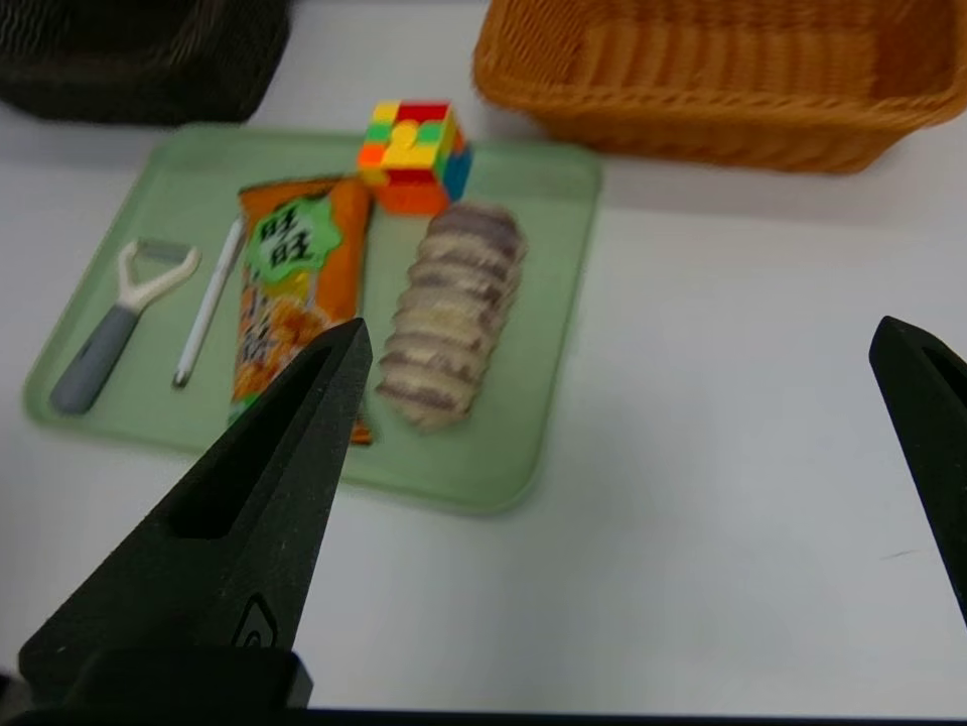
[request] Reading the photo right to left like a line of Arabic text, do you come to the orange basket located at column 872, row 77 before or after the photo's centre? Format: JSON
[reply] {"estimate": "before"}
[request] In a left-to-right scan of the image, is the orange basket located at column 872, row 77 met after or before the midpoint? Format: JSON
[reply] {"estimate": "after"}
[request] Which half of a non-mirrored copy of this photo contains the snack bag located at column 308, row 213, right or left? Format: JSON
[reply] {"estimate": "left"}
